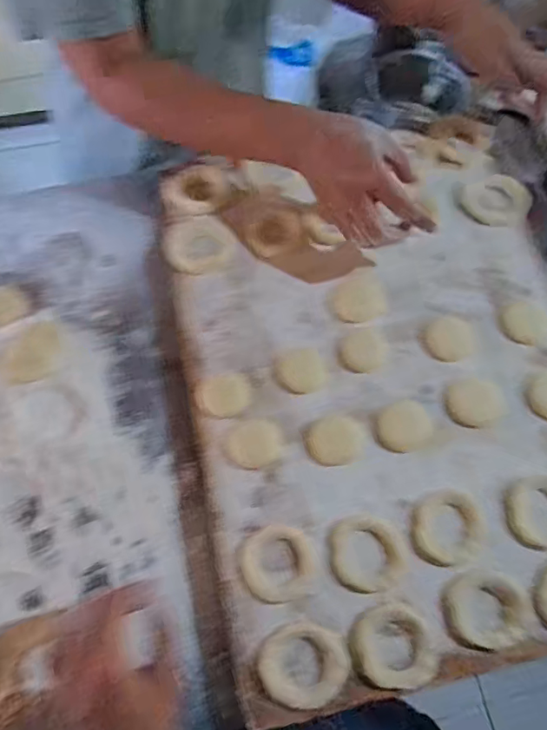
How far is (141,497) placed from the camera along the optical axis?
52.0 centimetres

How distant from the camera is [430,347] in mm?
540

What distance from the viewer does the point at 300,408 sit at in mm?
511

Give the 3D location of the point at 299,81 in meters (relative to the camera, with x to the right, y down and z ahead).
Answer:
(0.071, -0.758, 1.396)

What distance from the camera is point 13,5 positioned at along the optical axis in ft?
1.628

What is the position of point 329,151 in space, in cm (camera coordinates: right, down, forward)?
(5.6, -21.2, 51.7)

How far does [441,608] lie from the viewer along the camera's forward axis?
44.9 centimetres

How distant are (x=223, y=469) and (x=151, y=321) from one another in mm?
202

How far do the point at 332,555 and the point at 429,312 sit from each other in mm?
272

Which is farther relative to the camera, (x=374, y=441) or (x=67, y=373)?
(x=67, y=373)

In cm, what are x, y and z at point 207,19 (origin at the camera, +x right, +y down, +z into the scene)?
(-8.0, -41.5, 63.0)

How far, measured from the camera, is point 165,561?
0.494m

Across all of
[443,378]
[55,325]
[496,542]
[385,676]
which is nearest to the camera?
[385,676]

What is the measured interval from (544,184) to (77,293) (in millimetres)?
1666

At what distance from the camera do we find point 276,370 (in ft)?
1.727

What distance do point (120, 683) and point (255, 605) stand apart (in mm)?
127

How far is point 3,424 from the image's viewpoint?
0.527 metres

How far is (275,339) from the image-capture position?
0.554 metres

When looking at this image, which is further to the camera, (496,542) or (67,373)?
(67,373)

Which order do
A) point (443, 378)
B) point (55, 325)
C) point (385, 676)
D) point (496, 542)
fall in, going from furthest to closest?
1. point (55, 325)
2. point (443, 378)
3. point (496, 542)
4. point (385, 676)

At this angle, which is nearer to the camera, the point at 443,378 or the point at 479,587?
the point at 479,587

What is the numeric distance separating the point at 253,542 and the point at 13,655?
240 millimetres

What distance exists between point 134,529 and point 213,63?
1.879ft
